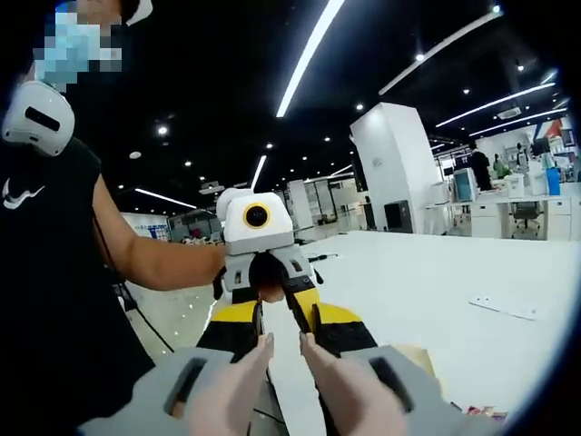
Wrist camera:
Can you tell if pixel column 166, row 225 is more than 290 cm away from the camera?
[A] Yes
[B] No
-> A
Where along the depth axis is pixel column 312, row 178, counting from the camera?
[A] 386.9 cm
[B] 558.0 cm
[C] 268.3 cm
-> B
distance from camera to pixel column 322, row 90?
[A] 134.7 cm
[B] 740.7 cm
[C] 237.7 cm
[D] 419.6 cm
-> C
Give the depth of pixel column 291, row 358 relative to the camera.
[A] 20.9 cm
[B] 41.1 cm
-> B
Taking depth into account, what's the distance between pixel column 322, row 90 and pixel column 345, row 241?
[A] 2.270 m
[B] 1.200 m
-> A
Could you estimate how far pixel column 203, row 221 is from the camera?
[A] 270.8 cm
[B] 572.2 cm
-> B
